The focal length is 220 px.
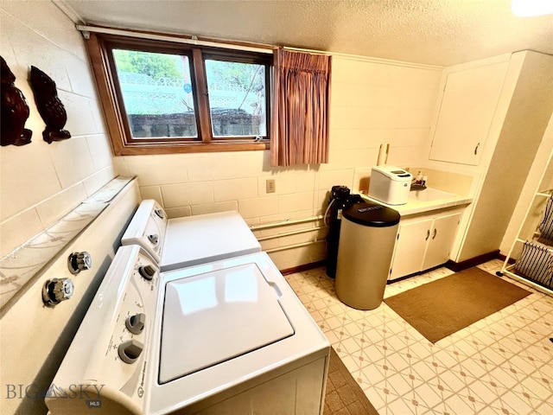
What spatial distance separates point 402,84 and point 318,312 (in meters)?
2.31

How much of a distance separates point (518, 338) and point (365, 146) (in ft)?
6.31

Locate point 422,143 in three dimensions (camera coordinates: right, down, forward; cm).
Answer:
(166, -73, 249)

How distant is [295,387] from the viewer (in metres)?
0.76

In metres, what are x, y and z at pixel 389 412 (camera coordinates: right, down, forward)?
(0.62, 1.14, 1.21)

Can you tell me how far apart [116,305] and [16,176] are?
490 mm

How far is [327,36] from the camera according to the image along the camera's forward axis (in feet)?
5.06

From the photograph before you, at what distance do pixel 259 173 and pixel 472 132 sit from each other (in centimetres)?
209

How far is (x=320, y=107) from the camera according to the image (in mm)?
1889

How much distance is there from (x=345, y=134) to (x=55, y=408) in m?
2.29

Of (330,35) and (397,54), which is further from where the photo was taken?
(397,54)

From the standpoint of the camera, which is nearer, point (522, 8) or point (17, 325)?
point (17, 325)

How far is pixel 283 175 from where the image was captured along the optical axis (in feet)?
6.70

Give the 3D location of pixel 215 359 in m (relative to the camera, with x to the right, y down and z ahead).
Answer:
(-0.19, 0.49, 0.70)

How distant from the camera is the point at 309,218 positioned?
2.27 meters

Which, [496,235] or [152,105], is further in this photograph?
[496,235]

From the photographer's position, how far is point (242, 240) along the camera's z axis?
54.3 inches

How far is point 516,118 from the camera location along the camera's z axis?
6.35 ft

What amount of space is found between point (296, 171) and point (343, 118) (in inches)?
26.1

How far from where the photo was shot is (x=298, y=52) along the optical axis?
1694 millimetres

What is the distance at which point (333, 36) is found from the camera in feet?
5.06

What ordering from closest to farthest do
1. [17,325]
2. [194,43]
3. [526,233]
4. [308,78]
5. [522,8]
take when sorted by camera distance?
[17,325]
[522,8]
[194,43]
[308,78]
[526,233]

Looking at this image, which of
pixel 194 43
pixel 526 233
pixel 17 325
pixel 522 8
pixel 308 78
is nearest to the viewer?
pixel 17 325
